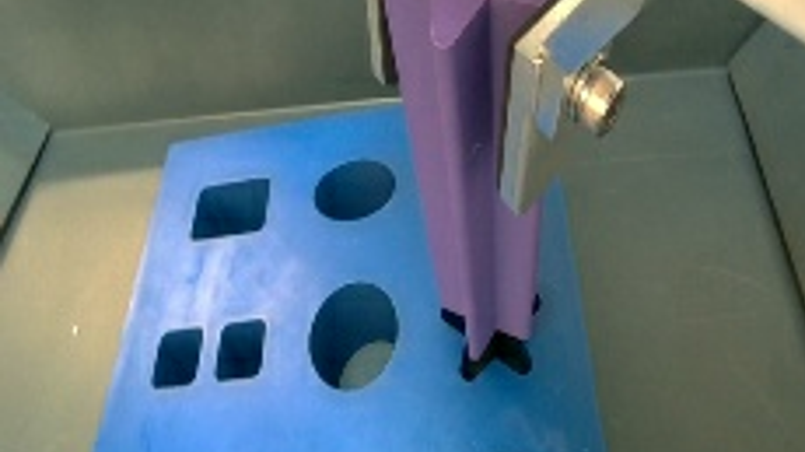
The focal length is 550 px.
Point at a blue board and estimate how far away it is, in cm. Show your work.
Position in the image: (292, 415)
Edge pixels: (113, 385), (593, 385)
Size in pixels = 593 - 113 = 480 px
True size ~ 22.6 cm
Depth = focal length * true size / size in pixels = 550 * 22.6 / 480 = 25.9 cm
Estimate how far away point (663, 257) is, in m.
0.314
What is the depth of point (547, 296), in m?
0.257
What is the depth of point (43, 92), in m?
0.411
